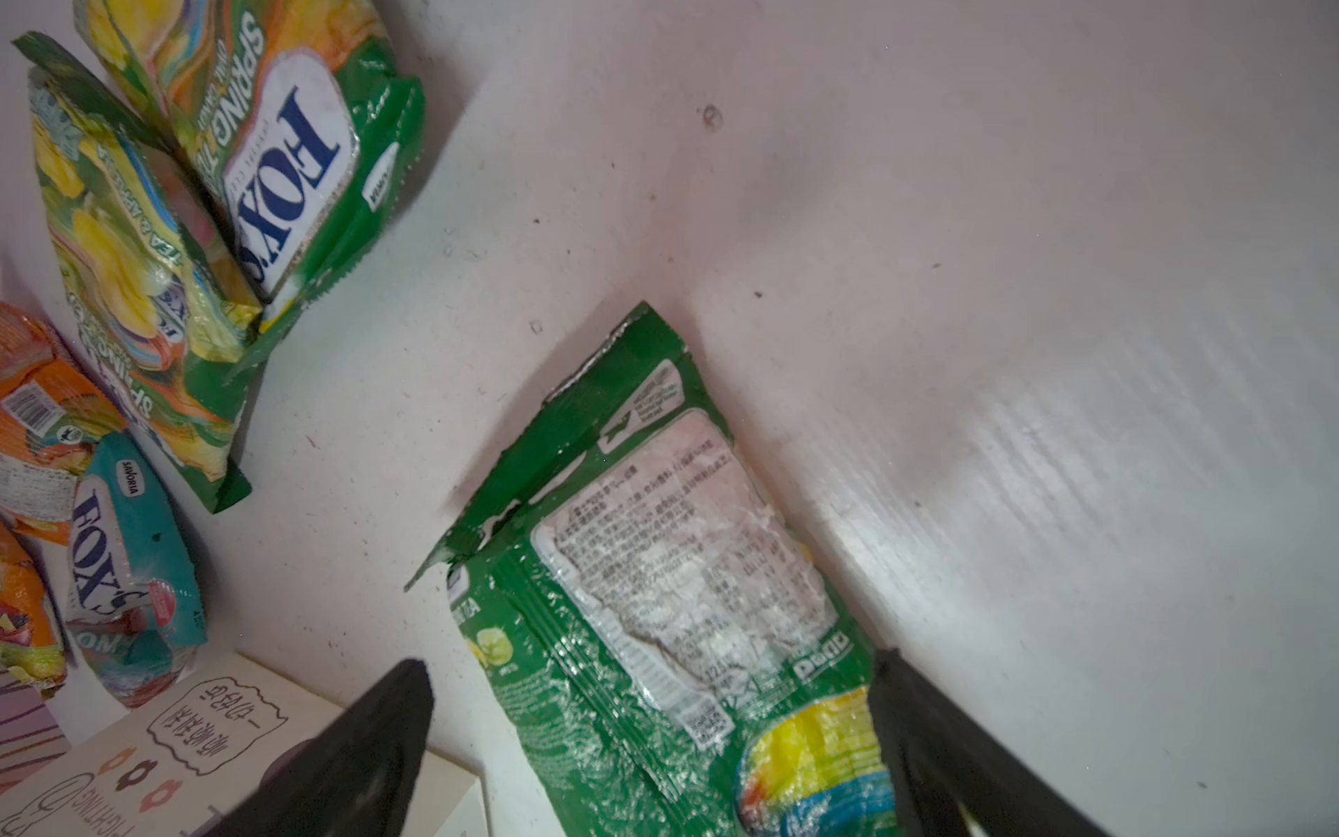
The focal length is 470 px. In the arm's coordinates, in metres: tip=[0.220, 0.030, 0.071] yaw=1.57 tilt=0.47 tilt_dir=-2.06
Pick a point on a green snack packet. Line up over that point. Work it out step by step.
Green snack packet: pixel (160, 298)
Spot straight below the gripper: (689, 590)
Error right in the image: about -0.219 m
Error up in the image: about 0.069 m
Image right, in the arm's axes = (cos(yaw), sin(yaw)) = (cos(1.57), sin(1.57)) = (0.001, 1.000)
Image up, in the arm's axes = (-sin(yaw), cos(yaw)) = (-1.000, 0.001)
Move = error right * image right + error up * image up = -0.219 * (0.001, 1.000) + 0.069 * (-1.000, 0.001) = (-0.069, -0.219) m
Target = tip + move = (0.220, 0.030) + (-0.069, -0.219) = (0.151, -0.189) m
Distance to move = sqrt((-0.069)^2 + (-0.219)^2) = 0.230 m
Lined up before moving (within 0.02 m)? 0.230 >= 0.02, so no
